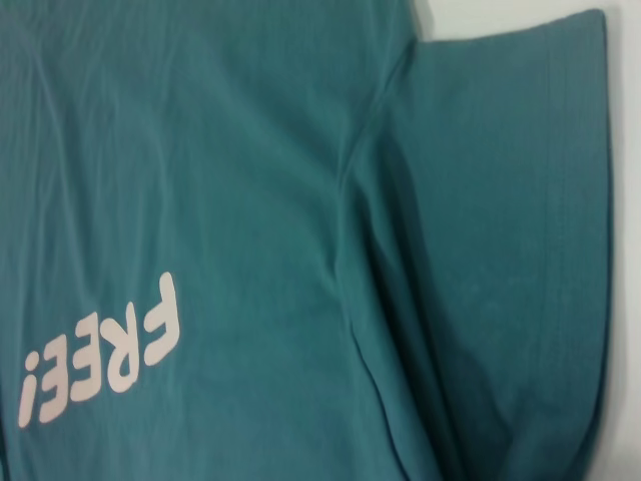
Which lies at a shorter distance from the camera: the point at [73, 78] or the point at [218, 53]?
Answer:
It looks like the point at [218, 53] is nearer.
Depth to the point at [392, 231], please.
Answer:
It's about 0.246 m away.
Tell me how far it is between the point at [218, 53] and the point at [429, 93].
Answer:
Looks like 0.163 m.
